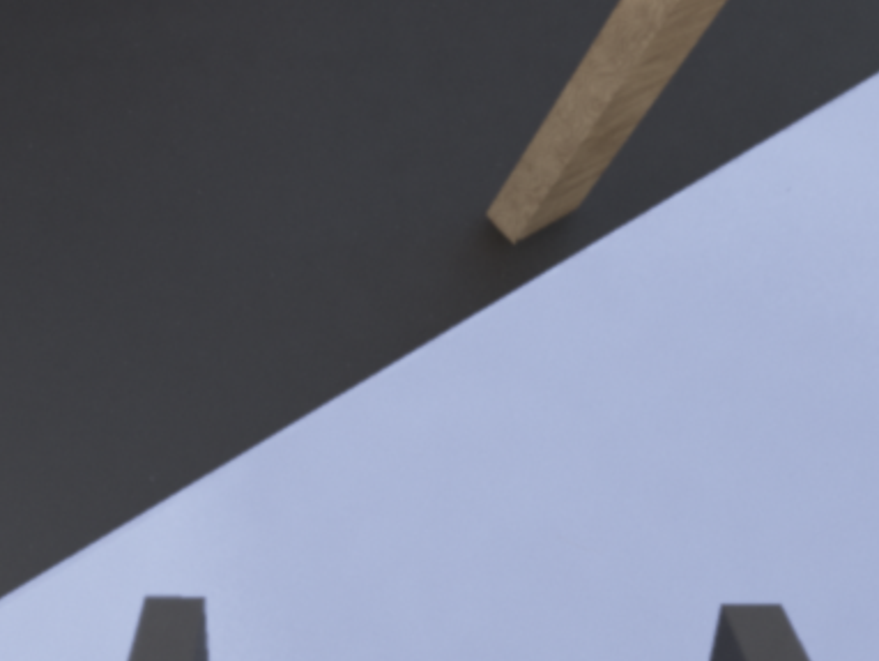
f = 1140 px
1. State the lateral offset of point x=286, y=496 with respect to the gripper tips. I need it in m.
left by 0.024 m
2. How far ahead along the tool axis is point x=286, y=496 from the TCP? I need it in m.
0.117 m
